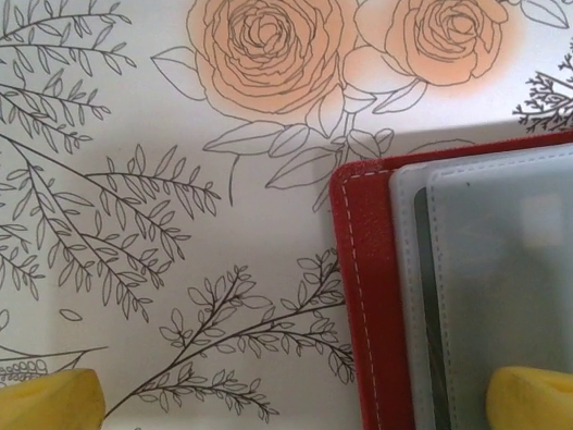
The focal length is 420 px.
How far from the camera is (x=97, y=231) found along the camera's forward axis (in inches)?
4.14

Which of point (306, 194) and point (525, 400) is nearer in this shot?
point (525, 400)

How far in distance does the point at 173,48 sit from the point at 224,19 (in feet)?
0.05

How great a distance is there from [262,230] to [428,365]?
0.05m

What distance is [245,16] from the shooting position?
0.335ft

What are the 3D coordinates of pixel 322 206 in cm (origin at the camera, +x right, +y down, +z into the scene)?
(0.9, -0.2, 10.1)

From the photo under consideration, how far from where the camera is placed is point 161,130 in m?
0.10

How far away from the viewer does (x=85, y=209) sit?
10.5 cm

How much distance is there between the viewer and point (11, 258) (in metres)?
0.11

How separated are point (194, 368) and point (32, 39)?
89 millimetres

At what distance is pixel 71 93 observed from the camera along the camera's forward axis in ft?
0.34

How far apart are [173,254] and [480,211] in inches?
2.78

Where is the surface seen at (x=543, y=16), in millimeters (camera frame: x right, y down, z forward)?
(60, -46, 97)

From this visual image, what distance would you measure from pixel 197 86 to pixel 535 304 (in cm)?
9.2

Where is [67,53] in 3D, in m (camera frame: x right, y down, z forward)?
(-0.053, -0.039, 0.105)

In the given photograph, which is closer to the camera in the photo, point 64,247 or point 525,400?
point 525,400

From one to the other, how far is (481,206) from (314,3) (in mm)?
60

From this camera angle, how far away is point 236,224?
0.10 meters

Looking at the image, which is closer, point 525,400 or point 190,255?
point 525,400

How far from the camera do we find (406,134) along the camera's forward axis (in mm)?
100

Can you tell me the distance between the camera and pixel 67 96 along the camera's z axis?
10.5cm
